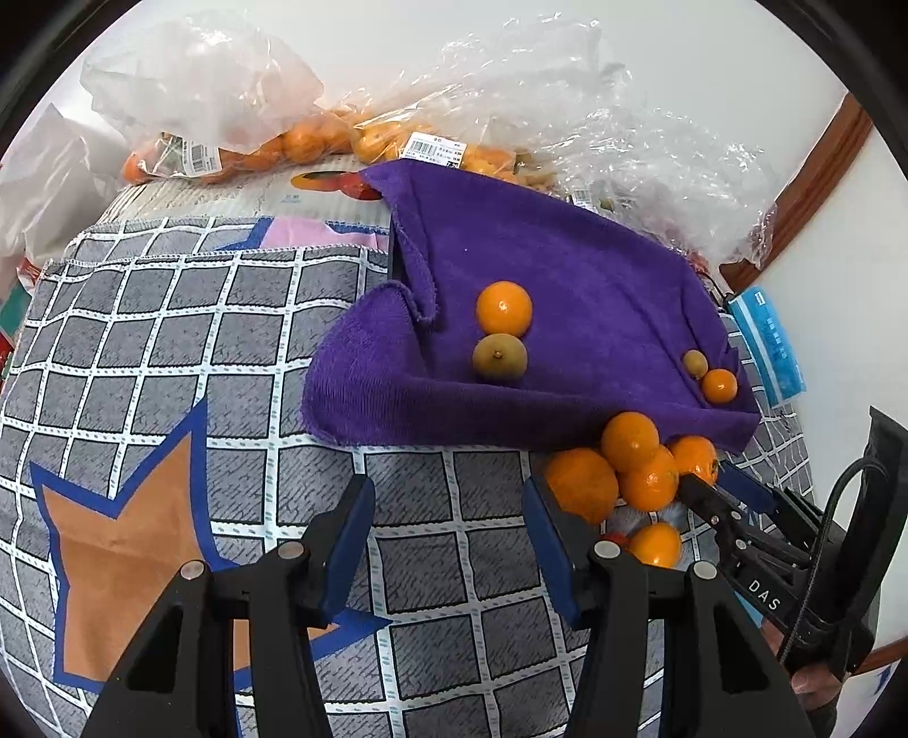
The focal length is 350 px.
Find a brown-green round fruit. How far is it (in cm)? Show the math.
Location: (499, 357)
Endpoints: (472, 357), (527, 357)
Size in pixels = 527 - 472 = 55 px
Physical size: about 2.8 cm
Distance = focal length * physical size / size in pixels = 350 * 2.8 / 55 = 17.8 cm
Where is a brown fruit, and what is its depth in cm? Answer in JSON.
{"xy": [695, 362], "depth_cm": 24.5}
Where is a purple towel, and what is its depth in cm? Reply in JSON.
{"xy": [619, 306], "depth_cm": 26.7}
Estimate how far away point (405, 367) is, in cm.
13.8
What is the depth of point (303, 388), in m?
0.150
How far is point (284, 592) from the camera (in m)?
0.060
